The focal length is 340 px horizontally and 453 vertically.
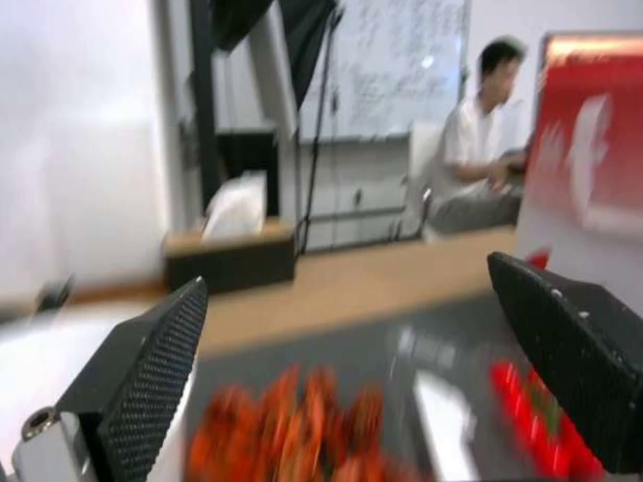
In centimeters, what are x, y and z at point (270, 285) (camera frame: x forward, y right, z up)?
(61.8, -9.3, -6.2)

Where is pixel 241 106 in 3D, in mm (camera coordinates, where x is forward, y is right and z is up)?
(2503, -594, 747)

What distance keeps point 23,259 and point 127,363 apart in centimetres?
67.1

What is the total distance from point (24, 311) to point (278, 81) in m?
0.868

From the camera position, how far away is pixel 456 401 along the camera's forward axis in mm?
351

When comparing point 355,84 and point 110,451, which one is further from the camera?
point 355,84

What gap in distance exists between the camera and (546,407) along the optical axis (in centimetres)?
35.2

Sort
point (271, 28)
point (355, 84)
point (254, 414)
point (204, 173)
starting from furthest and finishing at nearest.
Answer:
point (355, 84), point (271, 28), point (204, 173), point (254, 414)

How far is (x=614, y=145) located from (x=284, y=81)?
0.932 m

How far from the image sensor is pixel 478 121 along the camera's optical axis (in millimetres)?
1908

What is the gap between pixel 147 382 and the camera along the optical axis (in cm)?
8.1

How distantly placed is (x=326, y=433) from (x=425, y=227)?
188.4 centimetres

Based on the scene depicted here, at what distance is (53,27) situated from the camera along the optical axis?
0.519 metres

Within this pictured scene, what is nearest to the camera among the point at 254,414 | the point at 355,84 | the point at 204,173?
the point at 254,414

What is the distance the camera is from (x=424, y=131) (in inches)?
86.77

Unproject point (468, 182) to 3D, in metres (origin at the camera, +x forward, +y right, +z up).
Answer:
(1.908, 0.824, 0.244)

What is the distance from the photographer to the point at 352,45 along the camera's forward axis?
2487 millimetres

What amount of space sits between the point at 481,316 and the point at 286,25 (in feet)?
3.122

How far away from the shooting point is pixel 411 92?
8.928ft

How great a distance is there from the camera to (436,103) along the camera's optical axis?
2813 millimetres

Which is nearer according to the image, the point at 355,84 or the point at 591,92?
the point at 591,92

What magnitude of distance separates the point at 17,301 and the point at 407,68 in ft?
8.694

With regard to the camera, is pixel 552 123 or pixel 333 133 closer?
pixel 552 123
